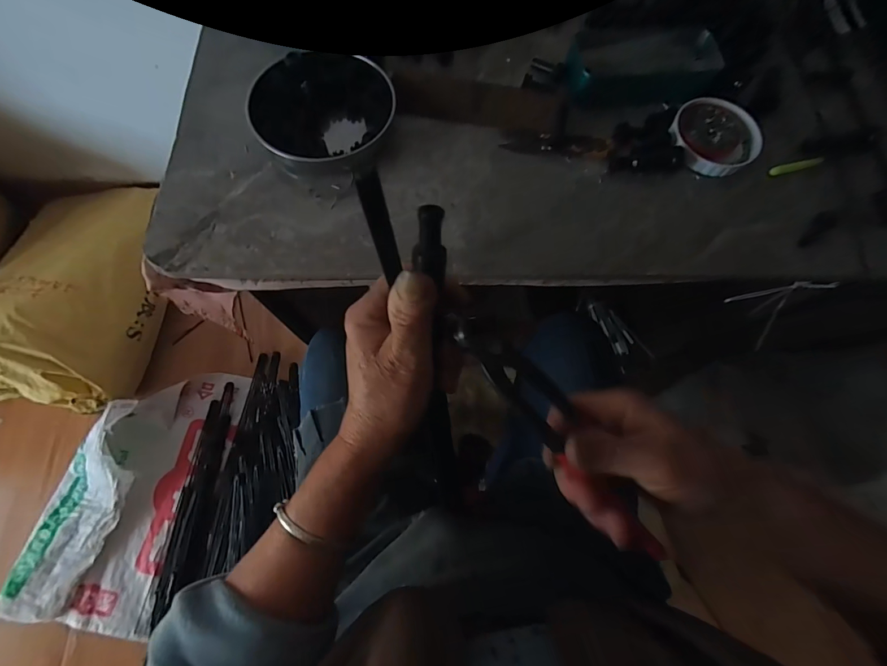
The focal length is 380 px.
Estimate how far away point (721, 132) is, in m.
0.379
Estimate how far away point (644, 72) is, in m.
0.390
